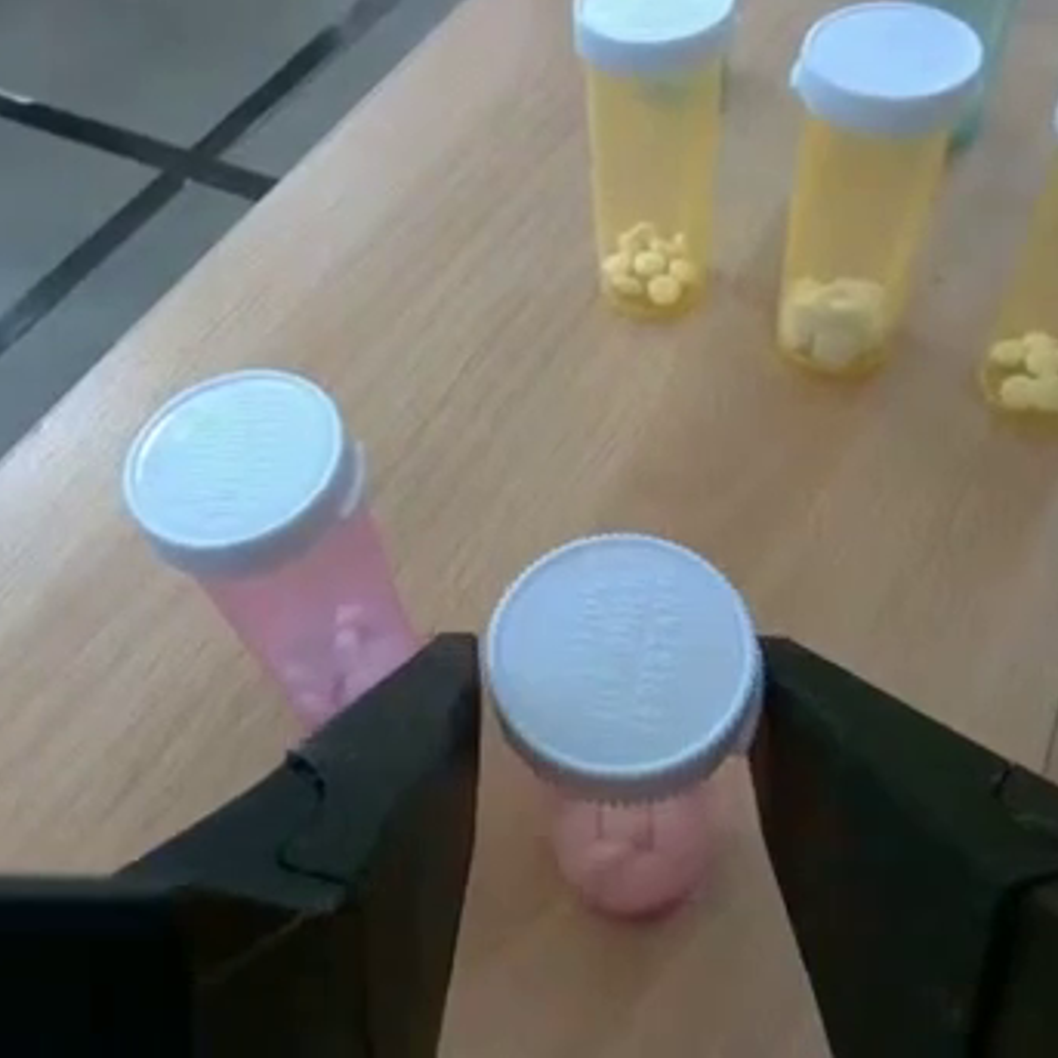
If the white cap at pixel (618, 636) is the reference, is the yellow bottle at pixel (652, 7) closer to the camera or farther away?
farther
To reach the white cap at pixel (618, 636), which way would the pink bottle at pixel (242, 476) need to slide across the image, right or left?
right
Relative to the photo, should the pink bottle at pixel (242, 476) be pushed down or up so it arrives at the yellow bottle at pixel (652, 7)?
up
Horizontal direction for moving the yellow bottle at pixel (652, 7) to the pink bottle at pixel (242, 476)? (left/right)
left
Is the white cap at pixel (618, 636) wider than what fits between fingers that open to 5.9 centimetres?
no
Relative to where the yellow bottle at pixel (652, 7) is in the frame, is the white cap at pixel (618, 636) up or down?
down
